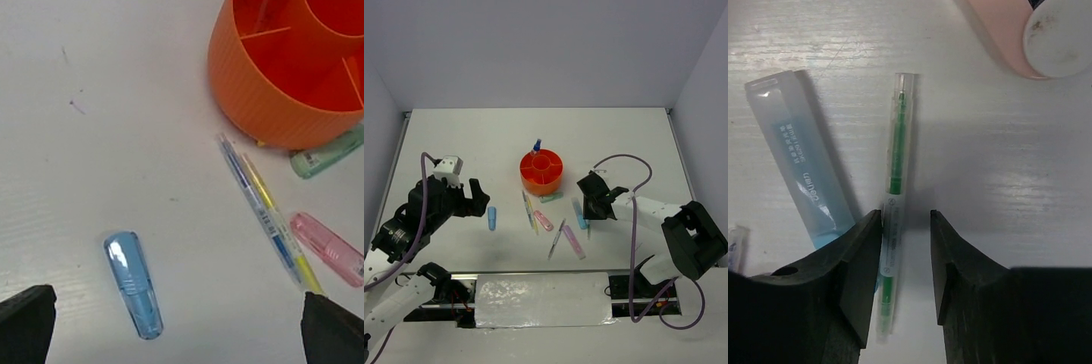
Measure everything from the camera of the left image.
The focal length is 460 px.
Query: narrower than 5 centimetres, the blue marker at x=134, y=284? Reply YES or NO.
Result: YES
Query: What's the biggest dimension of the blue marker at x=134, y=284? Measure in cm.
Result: 8.5 centimetres
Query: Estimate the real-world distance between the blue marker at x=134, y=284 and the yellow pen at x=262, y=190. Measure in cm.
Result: 13.8 centimetres
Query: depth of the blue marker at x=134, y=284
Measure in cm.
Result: 34.8 centimetres
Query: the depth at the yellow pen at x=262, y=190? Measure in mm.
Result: 394 millimetres
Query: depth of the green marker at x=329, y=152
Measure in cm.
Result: 40.8 centimetres
